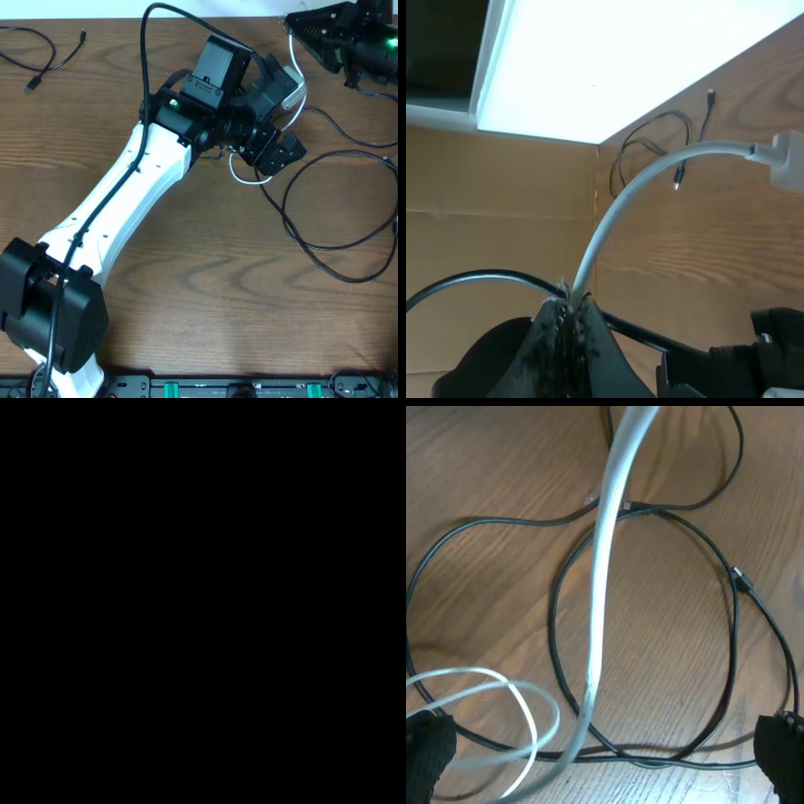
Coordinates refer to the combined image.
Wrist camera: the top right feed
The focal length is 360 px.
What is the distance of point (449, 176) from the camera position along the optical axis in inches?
34.20

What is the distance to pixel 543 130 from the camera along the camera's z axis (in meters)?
0.926

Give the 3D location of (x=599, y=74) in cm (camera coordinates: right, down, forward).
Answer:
(-1.3, -22.1, 63.8)

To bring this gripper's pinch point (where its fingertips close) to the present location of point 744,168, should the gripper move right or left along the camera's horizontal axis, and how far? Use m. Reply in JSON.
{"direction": "right", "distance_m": 0.213}

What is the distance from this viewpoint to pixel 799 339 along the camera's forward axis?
0.602ft

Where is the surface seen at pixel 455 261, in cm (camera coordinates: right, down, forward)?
(-37.2, 15.5, 85.3)

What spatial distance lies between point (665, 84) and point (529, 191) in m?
0.460

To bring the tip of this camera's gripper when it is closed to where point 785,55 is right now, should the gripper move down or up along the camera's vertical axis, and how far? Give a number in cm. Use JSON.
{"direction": "up", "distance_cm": 22.4}

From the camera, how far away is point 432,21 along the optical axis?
688 mm

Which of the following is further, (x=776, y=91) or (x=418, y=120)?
(x=418, y=120)

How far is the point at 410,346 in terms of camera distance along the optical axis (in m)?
0.785

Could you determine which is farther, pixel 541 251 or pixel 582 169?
pixel 582 169

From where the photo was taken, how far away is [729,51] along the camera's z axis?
0.571 m

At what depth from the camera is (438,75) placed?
0.863 meters

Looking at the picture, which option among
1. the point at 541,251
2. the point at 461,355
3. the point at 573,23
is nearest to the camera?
the point at 573,23

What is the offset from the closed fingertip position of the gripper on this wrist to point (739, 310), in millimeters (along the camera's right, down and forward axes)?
(202, 126, 448)

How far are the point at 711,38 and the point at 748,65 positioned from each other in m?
0.071

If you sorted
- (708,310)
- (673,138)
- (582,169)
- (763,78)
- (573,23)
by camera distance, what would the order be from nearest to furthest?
(573,23) → (763,78) → (708,310) → (673,138) → (582,169)

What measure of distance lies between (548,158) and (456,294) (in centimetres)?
42.8

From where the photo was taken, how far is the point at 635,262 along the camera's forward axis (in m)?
0.816

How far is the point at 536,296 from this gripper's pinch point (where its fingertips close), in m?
0.874

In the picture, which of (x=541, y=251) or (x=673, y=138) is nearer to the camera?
(x=673, y=138)

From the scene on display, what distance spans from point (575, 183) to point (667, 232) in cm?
38.1

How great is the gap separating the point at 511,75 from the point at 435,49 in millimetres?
293

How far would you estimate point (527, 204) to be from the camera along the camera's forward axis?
0.948 m

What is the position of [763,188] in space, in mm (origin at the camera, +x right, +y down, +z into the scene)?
(214, -15, 519)

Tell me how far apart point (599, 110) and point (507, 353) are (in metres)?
0.696
